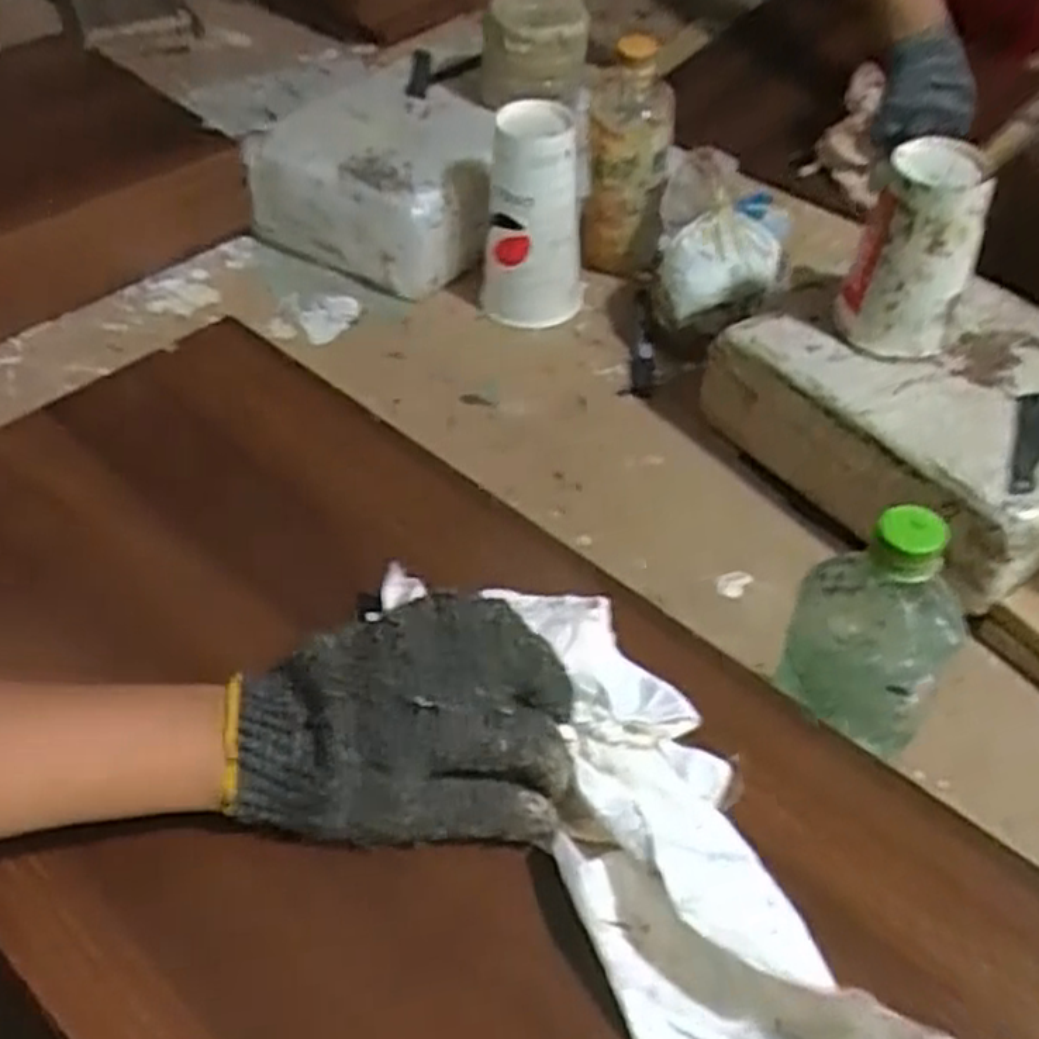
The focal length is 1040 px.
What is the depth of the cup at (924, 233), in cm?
66.6
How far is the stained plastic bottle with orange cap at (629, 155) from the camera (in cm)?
82.2
